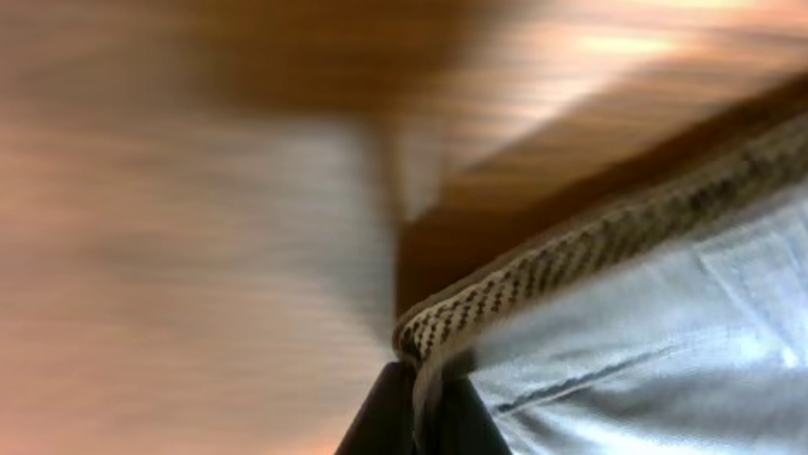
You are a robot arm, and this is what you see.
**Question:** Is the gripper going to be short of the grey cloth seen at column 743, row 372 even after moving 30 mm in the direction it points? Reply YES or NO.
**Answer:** NO

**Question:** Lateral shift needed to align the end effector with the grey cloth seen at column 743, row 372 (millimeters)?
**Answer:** Just about 62 mm right.

